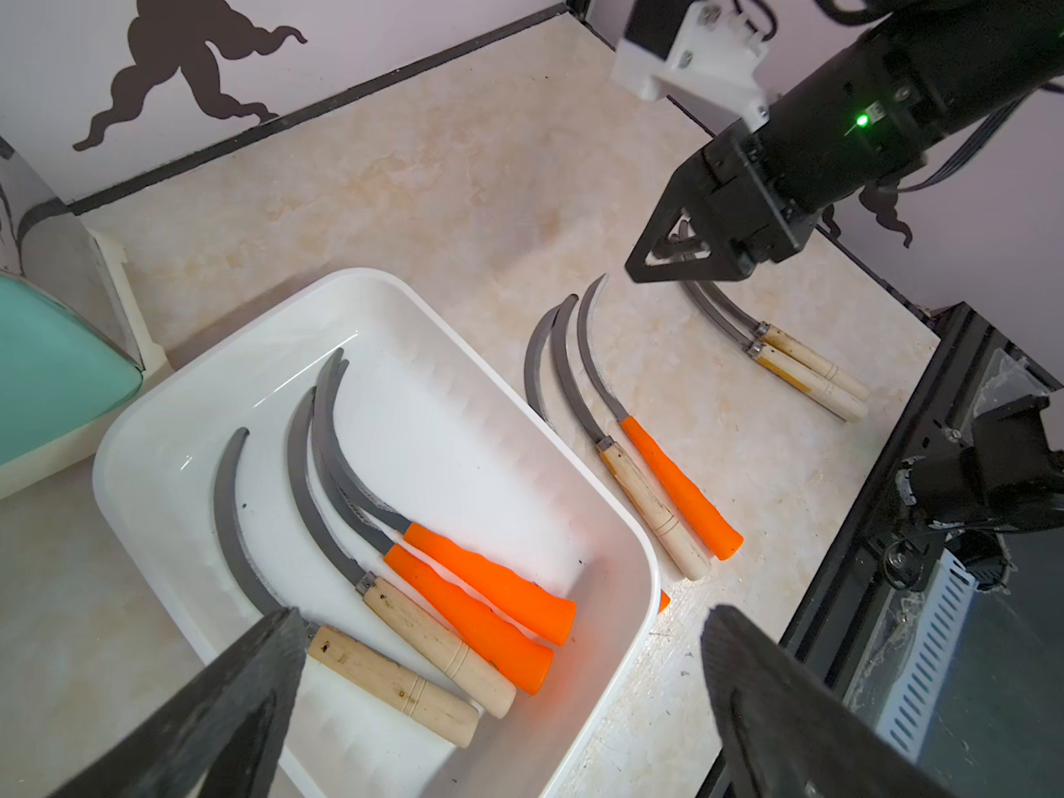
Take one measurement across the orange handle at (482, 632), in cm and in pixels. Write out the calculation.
Physical size ≈ 13.2 cm
Edges: (395, 572), (545, 675)
Apparent size = √((545 − 395)² + (675 − 572)²) = 182 px
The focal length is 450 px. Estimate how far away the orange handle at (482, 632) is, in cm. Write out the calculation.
Distance = focal length × physical size / apparent size = 450 × 13.2 / 182 = 32.6 cm
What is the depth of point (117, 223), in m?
0.423
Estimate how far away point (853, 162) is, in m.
0.202
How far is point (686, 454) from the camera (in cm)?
44.7
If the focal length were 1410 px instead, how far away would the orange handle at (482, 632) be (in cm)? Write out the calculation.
Distance = focal length × physical size / apparent size = 1410 × 13.2 / 182 = 102.3 cm
